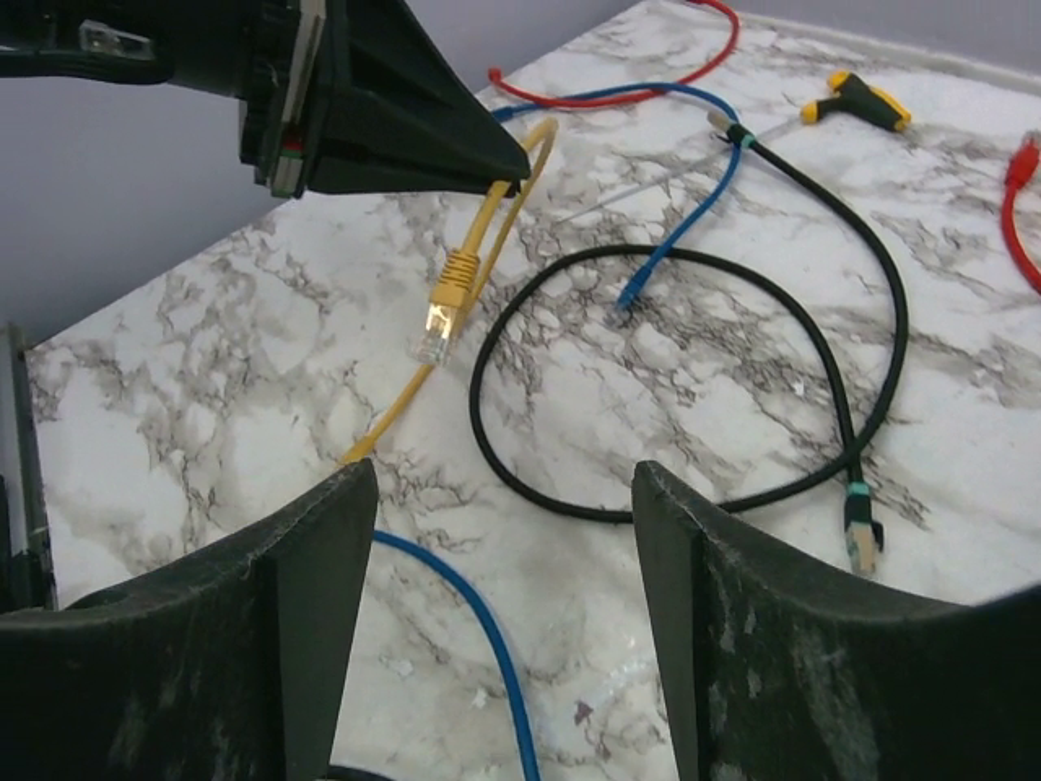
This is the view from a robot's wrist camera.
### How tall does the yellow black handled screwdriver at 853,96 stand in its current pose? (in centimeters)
1.6 centimeters.

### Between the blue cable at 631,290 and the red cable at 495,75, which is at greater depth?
The red cable.

